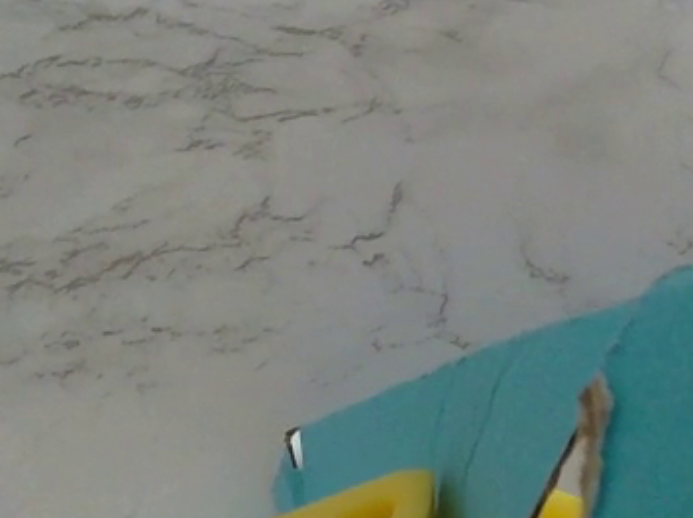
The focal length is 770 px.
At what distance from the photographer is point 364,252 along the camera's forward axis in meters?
0.22

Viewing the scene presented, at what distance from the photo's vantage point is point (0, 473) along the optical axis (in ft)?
0.58

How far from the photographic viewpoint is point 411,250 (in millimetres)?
221

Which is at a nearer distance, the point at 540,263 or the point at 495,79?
the point at 540,263

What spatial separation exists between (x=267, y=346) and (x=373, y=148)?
2.70 inches

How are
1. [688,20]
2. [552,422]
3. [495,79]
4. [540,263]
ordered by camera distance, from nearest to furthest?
1. [552,422]
2. [540,263]
3. [495,79]
4. [688,20]

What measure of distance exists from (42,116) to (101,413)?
0.259 feet

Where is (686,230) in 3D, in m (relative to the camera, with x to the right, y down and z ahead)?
(0.115, -0.010, 0.249)

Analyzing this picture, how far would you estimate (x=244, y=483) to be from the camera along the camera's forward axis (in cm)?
18.8

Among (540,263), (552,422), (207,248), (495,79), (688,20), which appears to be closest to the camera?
(552,422)

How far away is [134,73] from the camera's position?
0.22m

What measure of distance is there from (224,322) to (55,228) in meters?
0.05

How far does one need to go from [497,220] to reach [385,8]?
79 millimetres

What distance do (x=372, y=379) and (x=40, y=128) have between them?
0.11m

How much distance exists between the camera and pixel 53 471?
0.592 feet

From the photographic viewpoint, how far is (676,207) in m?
0.25

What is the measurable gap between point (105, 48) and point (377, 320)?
10.6 centimetres

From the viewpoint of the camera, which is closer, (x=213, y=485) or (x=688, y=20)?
(x=213, y=485)

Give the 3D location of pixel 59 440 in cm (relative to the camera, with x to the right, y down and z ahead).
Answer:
(-6.4, 4.1, 18.3)

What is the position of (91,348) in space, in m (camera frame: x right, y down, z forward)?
(-0.060, 0.021, 0.192)

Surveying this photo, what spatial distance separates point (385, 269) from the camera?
0.713ft

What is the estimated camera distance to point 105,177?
20.8cm

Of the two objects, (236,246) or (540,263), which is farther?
(540,263)
